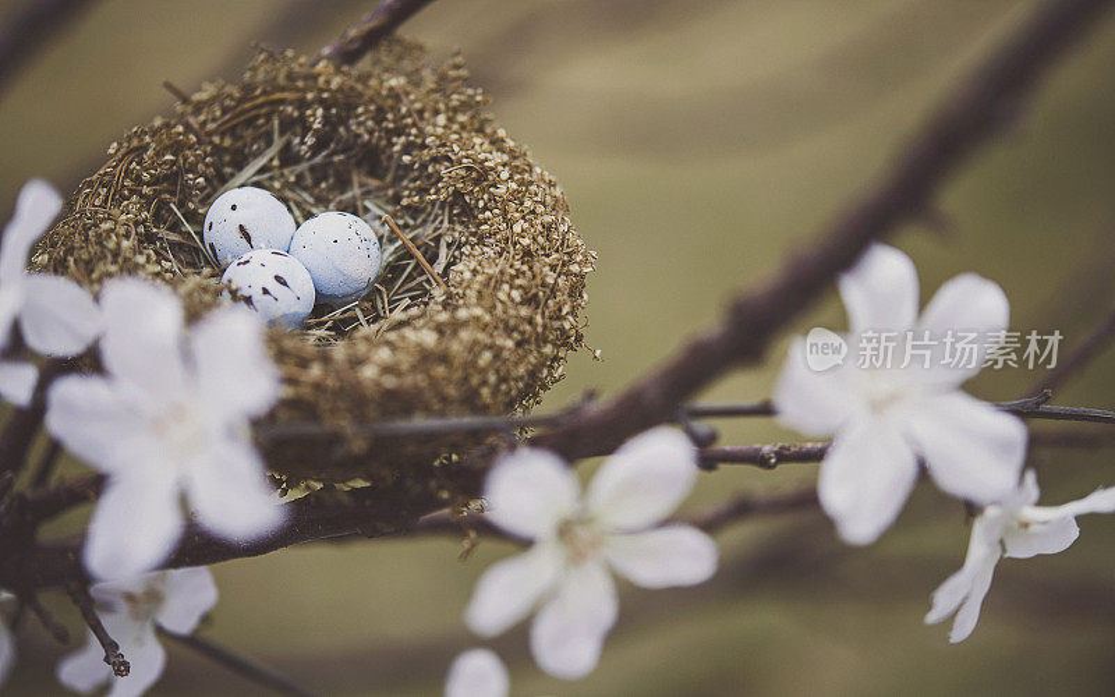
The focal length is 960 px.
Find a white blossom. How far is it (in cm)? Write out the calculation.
Position in the image: (169, 427)
Opposite edges: (155, 566), (174, 296)
Apparent span = √((174 - 155)² + (566 - 296)²) = 271 px
Physical span ≈ 4.7 cm
Distance = focal length × physical span / apparent span = 960 × 4.7 / 271 = 16.6 cm
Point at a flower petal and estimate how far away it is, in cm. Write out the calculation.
Position in the image: (866, 480)
Opposite edges: (850, 542), (881, 421)
Apparent span = √((881 - 850)² + (542 - 421)²) = 125 px
Physical span ≈ 2.2 cm
Distance = focal length × physical span / apparent span = 960 × 2.2 / 125 = 16.9 cm
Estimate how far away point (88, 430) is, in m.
0.168
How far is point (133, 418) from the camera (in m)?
0.169
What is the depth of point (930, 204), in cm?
14.8
